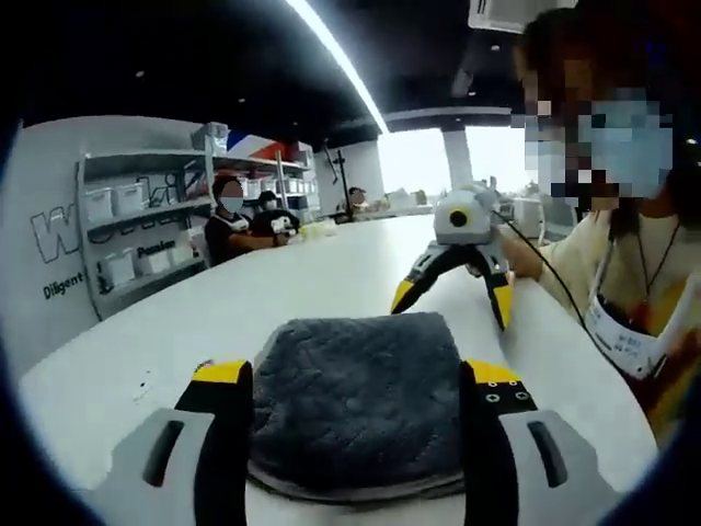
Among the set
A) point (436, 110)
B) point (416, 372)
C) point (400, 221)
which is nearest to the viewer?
point (416, 372)

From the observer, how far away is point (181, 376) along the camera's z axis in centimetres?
22.5

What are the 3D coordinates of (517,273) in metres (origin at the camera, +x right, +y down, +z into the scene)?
(0.326, 0.021, 0.380)

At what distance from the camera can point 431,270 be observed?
29.2 centimetres

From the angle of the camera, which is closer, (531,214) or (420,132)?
(531,214)

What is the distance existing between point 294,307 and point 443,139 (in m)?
5.766

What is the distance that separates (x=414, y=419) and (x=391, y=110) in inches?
208.72

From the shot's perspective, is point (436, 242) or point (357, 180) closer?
point (436, 242)

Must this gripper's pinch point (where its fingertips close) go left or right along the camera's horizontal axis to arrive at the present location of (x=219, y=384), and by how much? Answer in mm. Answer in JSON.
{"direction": "left", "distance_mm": 57}

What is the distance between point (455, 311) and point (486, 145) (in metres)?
5.791

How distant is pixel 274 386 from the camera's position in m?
0.147

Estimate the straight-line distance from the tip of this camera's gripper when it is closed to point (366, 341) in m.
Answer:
0.068

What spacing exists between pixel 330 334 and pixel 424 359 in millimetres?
86

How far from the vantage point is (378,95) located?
3.419 metres

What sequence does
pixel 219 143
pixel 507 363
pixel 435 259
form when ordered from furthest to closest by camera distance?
pixel 219 143, pixel 435 259, pixel 507 363

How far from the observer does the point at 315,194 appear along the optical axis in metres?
4.976

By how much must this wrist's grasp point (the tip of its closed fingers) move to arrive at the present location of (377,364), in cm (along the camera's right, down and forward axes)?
(2.0, 2.6, 3.8)

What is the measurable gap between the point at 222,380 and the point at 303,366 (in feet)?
0.296

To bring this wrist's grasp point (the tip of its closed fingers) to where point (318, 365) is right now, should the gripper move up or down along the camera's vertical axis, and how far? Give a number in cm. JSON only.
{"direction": "down", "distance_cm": 2.9}

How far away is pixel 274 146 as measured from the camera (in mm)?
4182

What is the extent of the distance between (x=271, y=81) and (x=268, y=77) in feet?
0.407

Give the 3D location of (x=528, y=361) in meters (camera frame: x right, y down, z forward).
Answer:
(0.186, 0.105, 0.179)

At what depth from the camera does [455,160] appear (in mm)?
4827

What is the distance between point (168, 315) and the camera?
445 mm

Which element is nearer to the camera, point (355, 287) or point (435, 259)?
point (435, 259)

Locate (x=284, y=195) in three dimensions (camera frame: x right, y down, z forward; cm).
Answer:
(-110.9, -106.4, 347.2)

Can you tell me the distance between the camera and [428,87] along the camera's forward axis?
3088 mm
